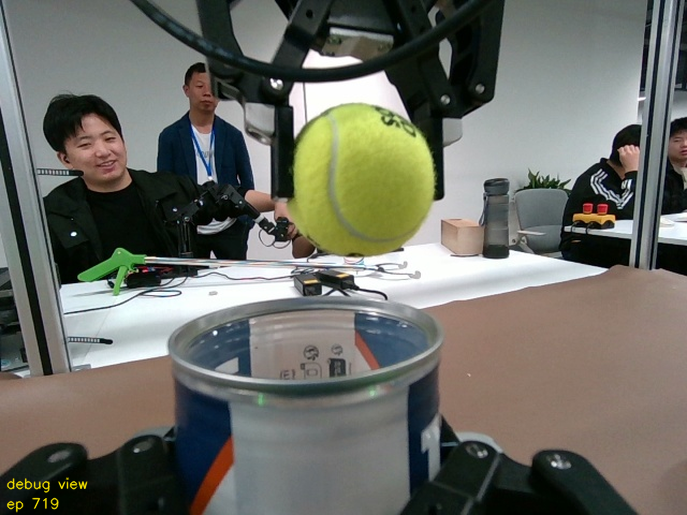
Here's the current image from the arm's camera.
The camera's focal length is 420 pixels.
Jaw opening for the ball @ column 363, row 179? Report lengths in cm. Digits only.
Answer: 6.7
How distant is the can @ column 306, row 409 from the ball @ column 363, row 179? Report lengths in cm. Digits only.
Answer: 12.6
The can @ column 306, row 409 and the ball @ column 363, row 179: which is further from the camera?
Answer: ball
